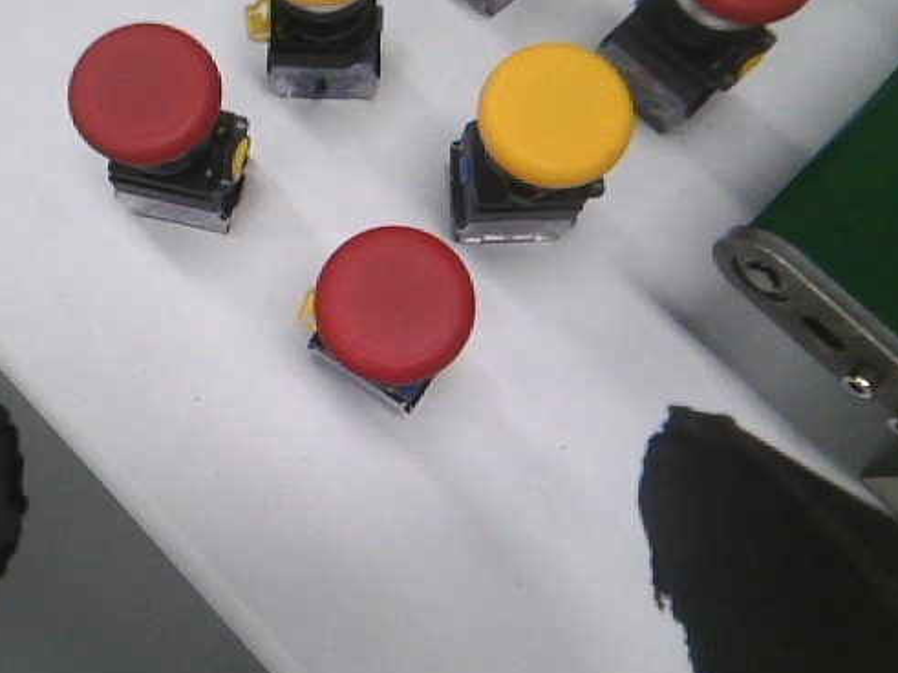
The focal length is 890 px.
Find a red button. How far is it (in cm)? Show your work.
Pixel: (147, 85)
Endpoints: (70, 95), (220, 95)
Apparent size = 220 - 70 = 150 px
Physical size ≈ 3.7 cm
Depth = focal length · physical size / apparent size = 890 · 3.7 / 150 = 22.0 cm
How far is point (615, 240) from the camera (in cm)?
28.9
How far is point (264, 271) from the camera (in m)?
0.287
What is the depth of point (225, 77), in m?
0.305
